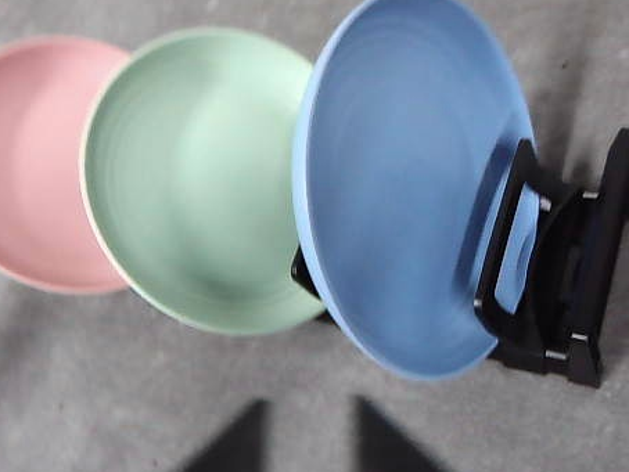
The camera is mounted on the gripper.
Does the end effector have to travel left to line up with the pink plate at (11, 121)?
yes
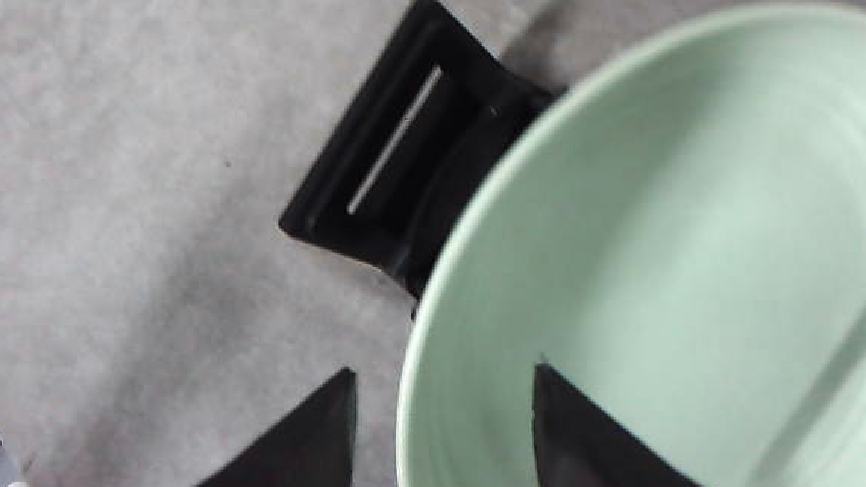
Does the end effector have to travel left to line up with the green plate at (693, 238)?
no
